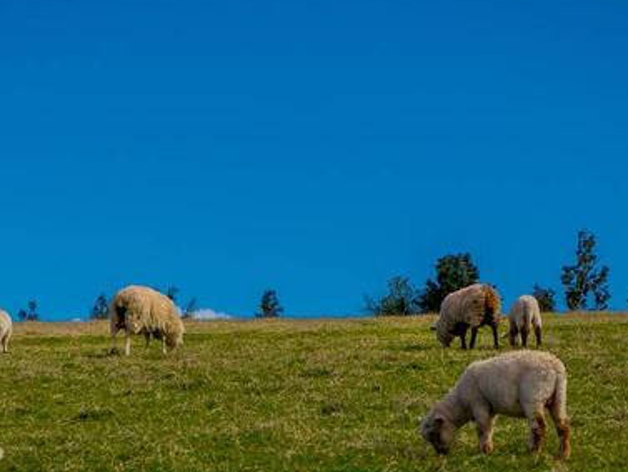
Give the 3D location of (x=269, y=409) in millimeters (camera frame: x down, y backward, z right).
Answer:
(3540, -21146, -922)

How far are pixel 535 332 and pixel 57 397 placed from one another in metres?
17.8

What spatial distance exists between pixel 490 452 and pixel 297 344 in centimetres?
2312

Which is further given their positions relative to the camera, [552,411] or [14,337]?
[14,337]

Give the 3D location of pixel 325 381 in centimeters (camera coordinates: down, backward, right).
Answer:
(347, -2484, 27)

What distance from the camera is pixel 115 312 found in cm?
3585

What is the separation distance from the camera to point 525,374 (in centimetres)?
1546

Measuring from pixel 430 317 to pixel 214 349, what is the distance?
2617 centimetres

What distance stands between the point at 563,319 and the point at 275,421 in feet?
124

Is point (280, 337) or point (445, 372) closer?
point (445, 372)

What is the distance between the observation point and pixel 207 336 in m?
49.3

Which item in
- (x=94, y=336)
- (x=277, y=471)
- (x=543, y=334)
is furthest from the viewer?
(x=94, y=336)

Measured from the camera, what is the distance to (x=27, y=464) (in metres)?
16.0

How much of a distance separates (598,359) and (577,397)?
6830 millimetres

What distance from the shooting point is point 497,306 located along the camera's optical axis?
115 ft

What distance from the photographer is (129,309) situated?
3562 centimetres

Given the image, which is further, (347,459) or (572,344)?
(572,344)

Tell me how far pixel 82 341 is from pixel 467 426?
31071 millimetres

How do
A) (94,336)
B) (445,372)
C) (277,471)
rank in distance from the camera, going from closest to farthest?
1. (277,471)
2. (445,372)
3. (94,336)

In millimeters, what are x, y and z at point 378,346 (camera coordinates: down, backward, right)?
(3762, -35559, 2212)

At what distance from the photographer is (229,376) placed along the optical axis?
85.2 ft

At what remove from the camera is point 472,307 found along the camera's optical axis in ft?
113

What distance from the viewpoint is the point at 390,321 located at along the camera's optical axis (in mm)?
57970
